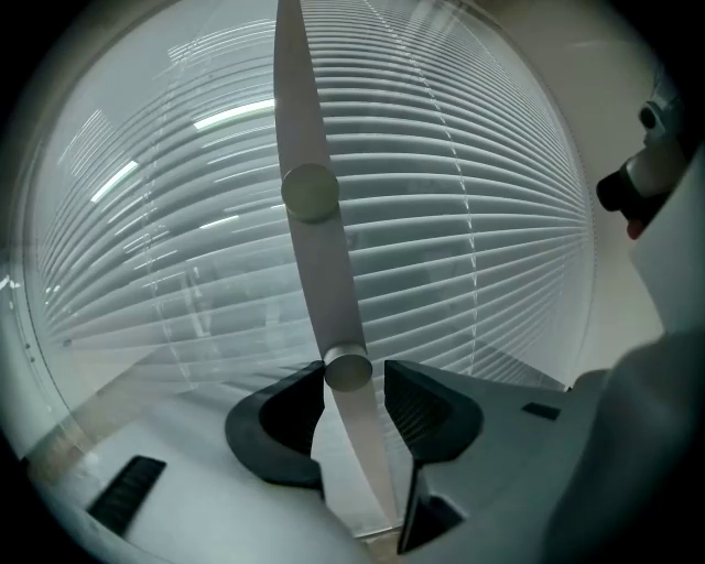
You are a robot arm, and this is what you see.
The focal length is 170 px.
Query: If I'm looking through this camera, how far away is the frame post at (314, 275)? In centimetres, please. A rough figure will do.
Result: 10cm.
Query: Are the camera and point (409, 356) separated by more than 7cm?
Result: Yep.
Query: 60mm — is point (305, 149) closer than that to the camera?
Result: Nope.
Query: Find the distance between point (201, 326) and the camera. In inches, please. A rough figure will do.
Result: 5in.
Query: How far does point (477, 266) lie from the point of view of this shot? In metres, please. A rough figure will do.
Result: 0.18m.
